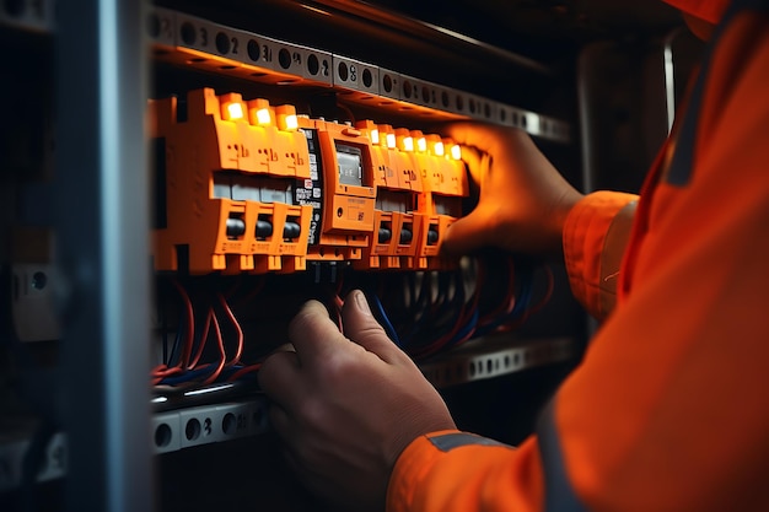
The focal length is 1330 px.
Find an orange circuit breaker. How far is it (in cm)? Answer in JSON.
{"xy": [229, 184], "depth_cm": 64.2}
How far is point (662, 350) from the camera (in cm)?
47.0
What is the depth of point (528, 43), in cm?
90.0
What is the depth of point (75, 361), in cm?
48.7
